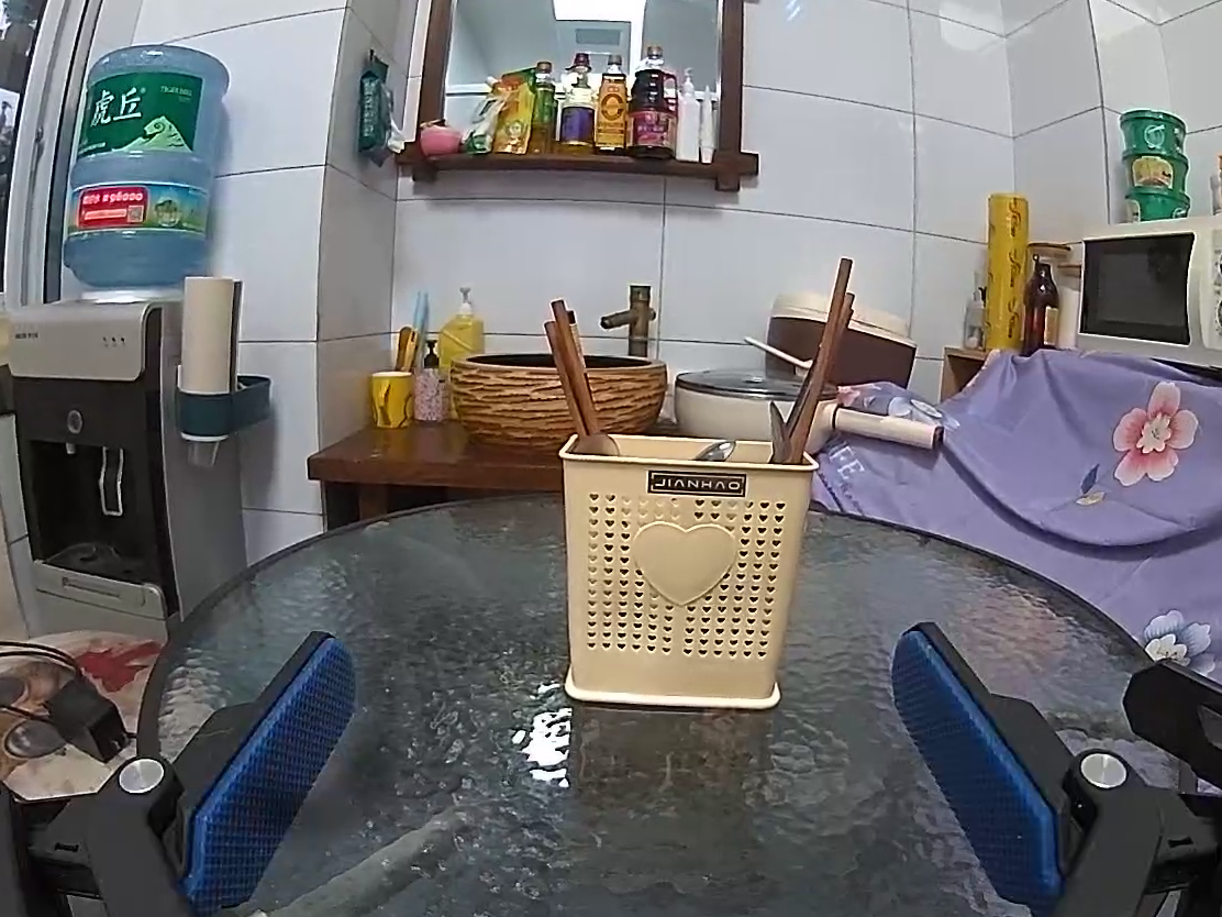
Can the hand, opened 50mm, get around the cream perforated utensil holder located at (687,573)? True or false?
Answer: false
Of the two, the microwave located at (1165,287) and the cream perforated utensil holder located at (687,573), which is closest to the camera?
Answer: the cream perforated utensil holder
